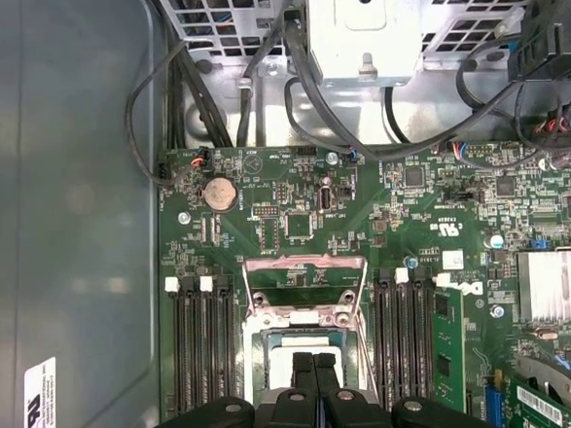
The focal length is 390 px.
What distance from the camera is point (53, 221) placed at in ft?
0.462

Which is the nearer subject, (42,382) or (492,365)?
(42,382)

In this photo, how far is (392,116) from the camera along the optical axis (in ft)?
0.820

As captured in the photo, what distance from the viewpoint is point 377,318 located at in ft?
0.774

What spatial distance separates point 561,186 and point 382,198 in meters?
0.115

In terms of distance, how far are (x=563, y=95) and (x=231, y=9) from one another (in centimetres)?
20.8

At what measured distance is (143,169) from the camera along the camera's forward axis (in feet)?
0.704

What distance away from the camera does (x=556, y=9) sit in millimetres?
172

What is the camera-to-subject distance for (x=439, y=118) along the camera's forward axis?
10.22 inches

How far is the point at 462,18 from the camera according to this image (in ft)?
0.712

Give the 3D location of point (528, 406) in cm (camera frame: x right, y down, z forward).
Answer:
(12.7, 10.0, 19.6)

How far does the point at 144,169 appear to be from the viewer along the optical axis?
215mm

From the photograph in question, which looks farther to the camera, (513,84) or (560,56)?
(513,84)

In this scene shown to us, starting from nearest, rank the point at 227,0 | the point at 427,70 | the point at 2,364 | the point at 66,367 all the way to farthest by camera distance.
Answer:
the point at 2,364 → the point at 66,367 → the point at 227,0 → the point at 427,70

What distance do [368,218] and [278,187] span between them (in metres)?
0.060

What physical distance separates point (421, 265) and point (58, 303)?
19.4 centimetres

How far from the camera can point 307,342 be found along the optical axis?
23.1 cm

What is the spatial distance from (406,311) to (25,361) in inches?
7.64

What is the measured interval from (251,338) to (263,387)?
31mm

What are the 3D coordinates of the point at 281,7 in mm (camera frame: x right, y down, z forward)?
(-2, -108, 202)

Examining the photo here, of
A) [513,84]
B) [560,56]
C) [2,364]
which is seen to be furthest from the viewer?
[513,84]

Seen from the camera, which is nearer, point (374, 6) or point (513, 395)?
point (374, 6)

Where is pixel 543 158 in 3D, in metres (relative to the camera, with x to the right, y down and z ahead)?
(0.165, -0.036, 0.243)
